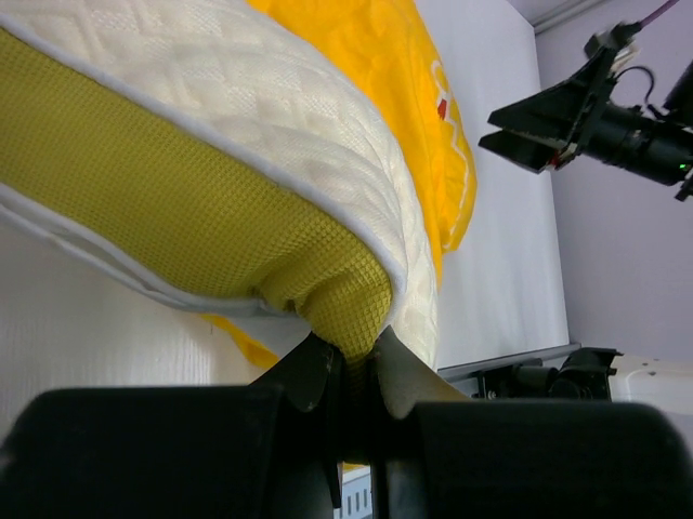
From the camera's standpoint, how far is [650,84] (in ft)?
2.662

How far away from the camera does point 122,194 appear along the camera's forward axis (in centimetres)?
10.7

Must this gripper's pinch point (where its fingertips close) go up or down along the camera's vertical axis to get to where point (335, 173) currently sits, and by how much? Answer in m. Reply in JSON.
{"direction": "up", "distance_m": 0.043}

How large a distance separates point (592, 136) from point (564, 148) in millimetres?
30

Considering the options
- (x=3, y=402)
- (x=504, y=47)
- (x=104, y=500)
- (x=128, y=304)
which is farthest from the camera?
(x=504, y=47)

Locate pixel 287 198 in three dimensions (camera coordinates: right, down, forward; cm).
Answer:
(-1.6, -1.6, 10.8)

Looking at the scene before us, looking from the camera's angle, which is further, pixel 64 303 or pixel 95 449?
pixel 64 303

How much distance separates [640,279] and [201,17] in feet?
2.999

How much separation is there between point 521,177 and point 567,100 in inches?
15.31

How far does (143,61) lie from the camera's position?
107mm

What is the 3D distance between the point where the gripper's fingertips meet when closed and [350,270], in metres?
0.046

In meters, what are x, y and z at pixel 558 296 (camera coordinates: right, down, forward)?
(0.416, 0.074, 0.849)

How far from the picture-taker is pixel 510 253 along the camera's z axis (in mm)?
728

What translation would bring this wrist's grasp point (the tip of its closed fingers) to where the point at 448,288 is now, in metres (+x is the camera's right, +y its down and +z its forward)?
(0.133, 0.020, 0.436)

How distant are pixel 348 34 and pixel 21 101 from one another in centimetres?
34.6

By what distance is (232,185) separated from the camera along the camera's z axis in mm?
108

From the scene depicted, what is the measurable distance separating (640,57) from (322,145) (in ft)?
3.225

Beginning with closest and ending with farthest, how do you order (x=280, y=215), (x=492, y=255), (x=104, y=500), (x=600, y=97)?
(x=104, y=500), (x=280, y=215), (x=600, y=97), (x=492, y=255)

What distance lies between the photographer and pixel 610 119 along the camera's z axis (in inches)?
17.18

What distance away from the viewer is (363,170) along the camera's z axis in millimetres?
126

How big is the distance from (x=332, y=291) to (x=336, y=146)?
0.151 ft

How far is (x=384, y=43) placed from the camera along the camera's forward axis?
399 mm

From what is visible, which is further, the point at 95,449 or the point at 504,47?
the point at 504,47

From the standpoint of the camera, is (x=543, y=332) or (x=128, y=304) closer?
(x=128, y=304)

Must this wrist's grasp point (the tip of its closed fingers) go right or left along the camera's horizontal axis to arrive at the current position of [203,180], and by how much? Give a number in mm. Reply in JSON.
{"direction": "left", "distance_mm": 39}

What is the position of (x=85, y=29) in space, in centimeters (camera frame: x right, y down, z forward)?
(-6.4, -5.5, 10.0)

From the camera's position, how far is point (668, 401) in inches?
19.67
